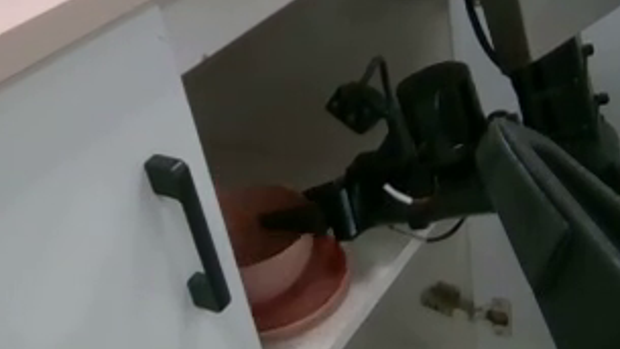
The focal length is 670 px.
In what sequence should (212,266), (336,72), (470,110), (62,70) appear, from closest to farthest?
1. (62,70)
2. (212,266)
3. (470,110)
4. (336,72)

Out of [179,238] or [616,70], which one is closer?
[179,238]

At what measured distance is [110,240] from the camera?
32.9 centimetres

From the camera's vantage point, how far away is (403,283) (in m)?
0.88

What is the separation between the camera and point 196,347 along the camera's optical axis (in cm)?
39.5

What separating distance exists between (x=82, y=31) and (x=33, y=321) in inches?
5.36

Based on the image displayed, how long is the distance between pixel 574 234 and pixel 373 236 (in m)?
0.60

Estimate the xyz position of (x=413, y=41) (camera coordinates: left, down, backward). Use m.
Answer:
(-0.101, -0.135, -0.709)

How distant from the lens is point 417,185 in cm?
58.7

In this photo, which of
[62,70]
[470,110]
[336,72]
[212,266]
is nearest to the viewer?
[62,70]

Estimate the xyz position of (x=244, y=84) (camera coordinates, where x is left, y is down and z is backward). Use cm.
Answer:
(8.5, -11.5, -84.9)

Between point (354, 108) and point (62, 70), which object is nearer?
point (62, 70)

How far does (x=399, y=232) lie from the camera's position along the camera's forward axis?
709 mm

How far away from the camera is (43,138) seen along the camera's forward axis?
286 mm

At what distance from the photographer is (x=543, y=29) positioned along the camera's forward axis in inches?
19.17

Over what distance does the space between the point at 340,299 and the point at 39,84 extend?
15.90 inches

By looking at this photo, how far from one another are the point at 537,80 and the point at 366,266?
0.800ft

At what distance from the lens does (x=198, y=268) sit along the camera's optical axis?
392mm

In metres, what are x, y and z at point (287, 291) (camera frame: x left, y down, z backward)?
(0.023, 0.108, -0.618)

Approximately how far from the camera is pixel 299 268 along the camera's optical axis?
627mm

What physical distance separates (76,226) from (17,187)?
40 millimetres

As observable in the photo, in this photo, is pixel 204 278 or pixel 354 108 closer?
pixel 204 278

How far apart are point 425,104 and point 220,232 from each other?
23.8 centimetres
